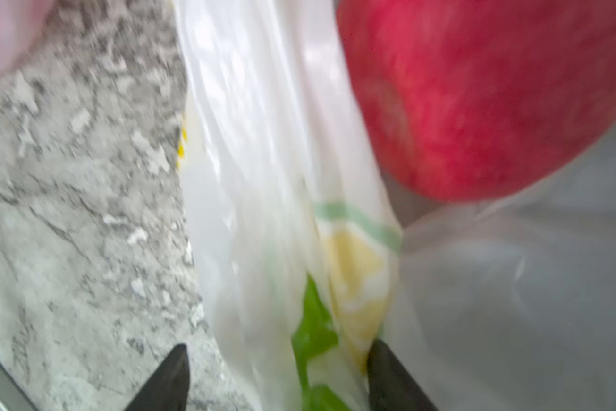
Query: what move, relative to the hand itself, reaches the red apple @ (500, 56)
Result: Right by 0.045 m, up by 0.080 m, forward by 0.008 m.
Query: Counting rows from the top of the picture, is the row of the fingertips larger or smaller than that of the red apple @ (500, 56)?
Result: Larger.
